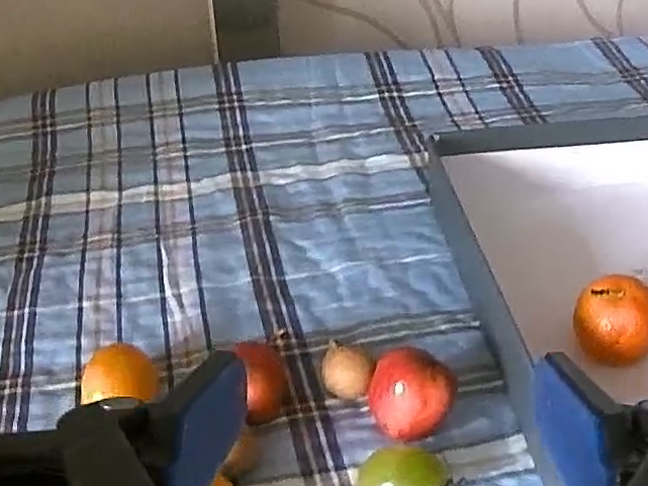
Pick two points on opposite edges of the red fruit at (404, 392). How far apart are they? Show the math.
True size ≈ 3.1 cm
Edge pixels: (369, 381), (449, 408)
Size in the image = sqrt((449 - 369)^2 + (408 - 381)^2) = 84 px
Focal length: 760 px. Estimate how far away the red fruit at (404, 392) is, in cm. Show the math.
Depth = focal length * true size / size in the image = 760 * 3.1 / 84 = 28.0 cm
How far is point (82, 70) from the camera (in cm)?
58.1
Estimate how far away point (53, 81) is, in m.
0.58
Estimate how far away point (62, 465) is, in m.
0.09
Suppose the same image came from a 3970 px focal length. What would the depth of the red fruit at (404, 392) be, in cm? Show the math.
Depth = focal length * true size / size in the image = 3970 * 3.1 / 84 = 146.5 cm
